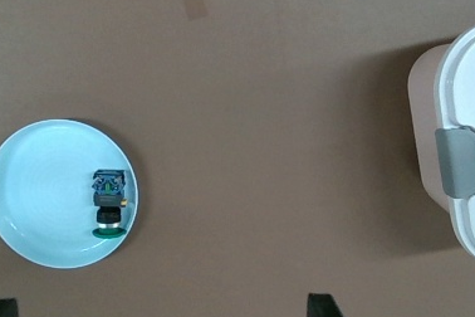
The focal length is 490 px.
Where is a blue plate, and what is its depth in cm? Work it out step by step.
Pixel: (43, 211)
Edge pixels: (61, 120), (61, 267)
Size in the image = 267 − 120 = 147 px
Physical size ≈ 18.1 cm
Depth = focal length × physical size / size in the image = 490 × 18.1 / 147 = 60.3 cm
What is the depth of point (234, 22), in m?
0.569
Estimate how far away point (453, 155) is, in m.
0.432
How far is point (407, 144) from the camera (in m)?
0.583
